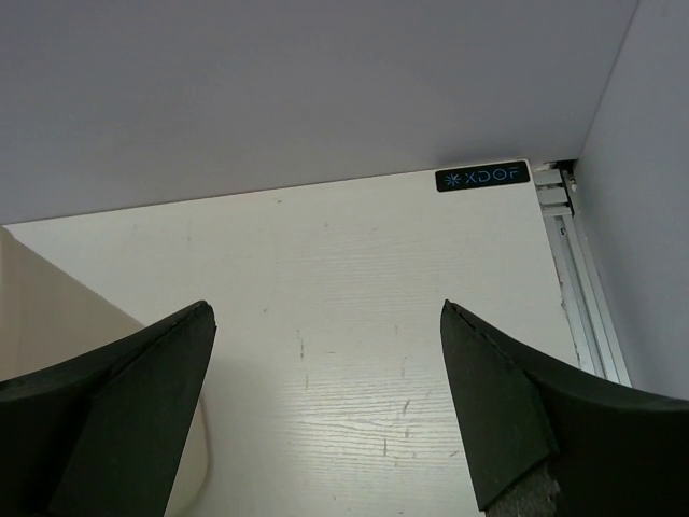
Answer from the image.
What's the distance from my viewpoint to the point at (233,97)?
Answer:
0.443 m
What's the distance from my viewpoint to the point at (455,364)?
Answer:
0.130 m
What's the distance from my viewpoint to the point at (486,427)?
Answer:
0.102 m
